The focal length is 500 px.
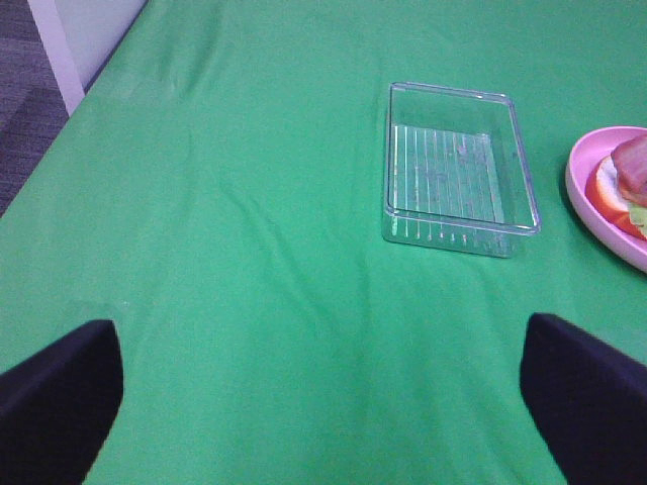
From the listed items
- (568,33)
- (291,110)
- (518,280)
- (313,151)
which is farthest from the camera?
(568,33)

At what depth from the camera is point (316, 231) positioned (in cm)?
45.8

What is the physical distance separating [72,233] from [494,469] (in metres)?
0.38

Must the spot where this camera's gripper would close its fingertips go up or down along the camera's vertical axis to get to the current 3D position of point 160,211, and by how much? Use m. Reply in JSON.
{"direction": "up", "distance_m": 0.040}

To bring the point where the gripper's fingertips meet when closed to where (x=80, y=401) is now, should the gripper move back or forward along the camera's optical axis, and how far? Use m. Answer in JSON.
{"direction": "back", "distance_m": 0.019}

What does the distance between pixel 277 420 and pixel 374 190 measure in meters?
0.24

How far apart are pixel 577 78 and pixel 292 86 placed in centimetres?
38.0

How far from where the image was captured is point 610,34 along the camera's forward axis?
0.75 metres

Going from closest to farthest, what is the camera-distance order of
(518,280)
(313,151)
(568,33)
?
1. (518,280)
2. (313,151)
3. (568,33)

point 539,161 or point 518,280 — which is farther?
point 539,161

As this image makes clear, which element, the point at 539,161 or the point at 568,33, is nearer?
the point at 539,161

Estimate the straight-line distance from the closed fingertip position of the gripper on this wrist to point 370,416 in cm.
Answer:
26.3

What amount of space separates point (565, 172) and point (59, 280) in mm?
506

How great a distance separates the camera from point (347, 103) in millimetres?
582

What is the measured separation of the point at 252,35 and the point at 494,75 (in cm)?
31.8

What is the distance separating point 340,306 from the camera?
0.41 m

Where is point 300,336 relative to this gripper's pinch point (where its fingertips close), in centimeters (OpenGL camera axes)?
(-1.6, -6.0, -27.0)

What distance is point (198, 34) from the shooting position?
63.8 cm

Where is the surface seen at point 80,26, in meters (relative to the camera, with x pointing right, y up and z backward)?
(-0.253, 0.203, -0.529)

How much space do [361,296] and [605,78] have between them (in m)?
0.50

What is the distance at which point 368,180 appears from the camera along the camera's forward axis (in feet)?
1.66

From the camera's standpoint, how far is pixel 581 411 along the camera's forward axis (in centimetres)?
9.8

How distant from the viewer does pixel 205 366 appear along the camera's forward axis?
36.9cm

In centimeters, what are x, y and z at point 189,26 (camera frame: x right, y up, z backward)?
(-17.0, 25.0, -64.8)

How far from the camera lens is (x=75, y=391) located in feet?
0.33

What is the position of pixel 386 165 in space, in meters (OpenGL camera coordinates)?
(0.063, 0.054, -0.484)

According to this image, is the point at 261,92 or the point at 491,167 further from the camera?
the point at 261,92
